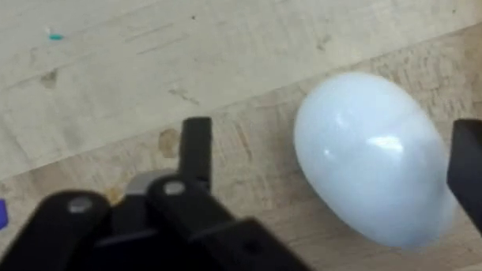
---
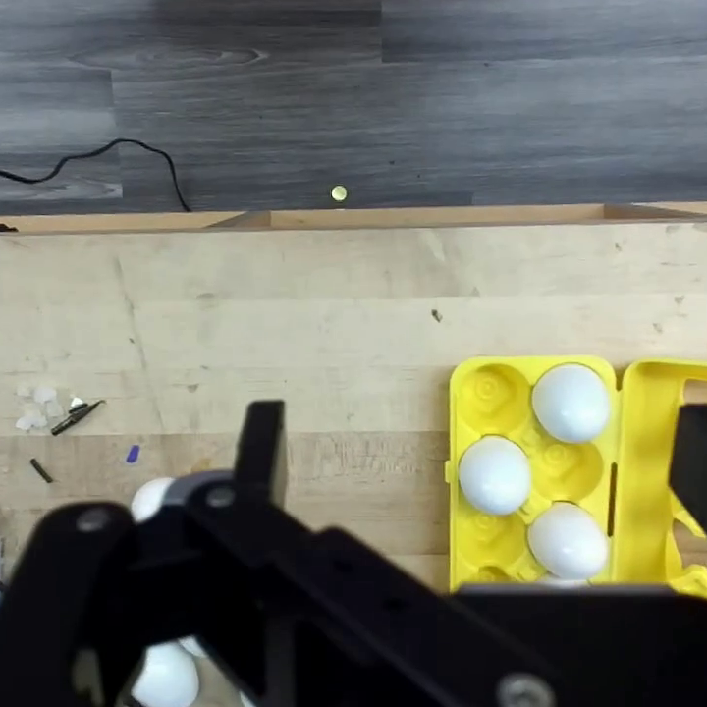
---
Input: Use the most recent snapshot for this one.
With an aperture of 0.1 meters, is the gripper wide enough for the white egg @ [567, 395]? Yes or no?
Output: yes
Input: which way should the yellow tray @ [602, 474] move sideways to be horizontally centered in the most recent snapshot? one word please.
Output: left
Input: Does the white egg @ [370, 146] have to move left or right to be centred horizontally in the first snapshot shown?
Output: left
